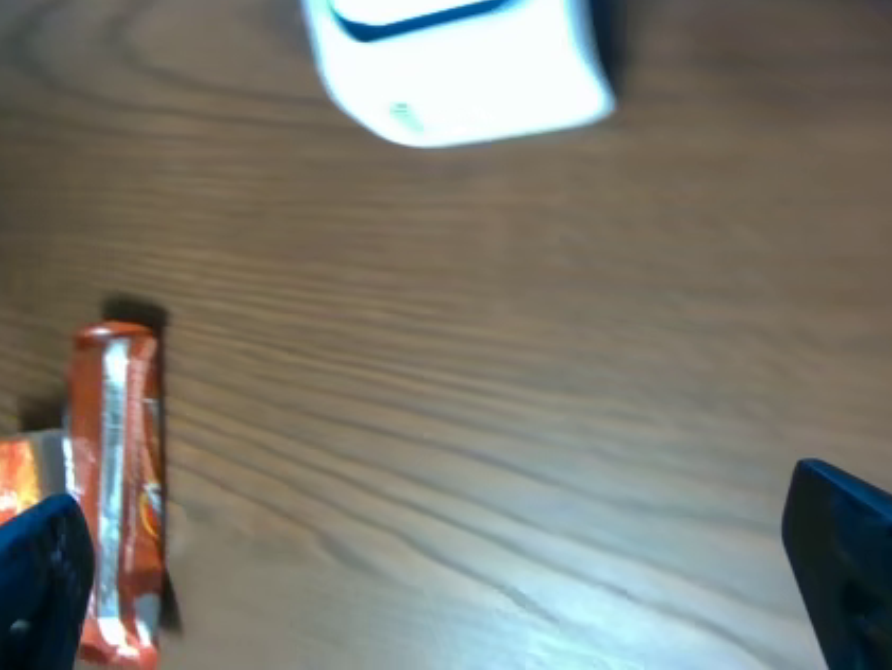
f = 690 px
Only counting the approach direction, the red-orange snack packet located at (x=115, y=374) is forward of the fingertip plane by 220 mm.
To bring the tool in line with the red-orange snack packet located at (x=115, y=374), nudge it left.
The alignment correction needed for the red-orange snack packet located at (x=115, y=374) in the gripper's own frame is 152 mm left and 111 mm down.
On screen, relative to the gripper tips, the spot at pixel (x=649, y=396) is higher.
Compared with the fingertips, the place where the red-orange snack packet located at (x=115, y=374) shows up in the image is higher.
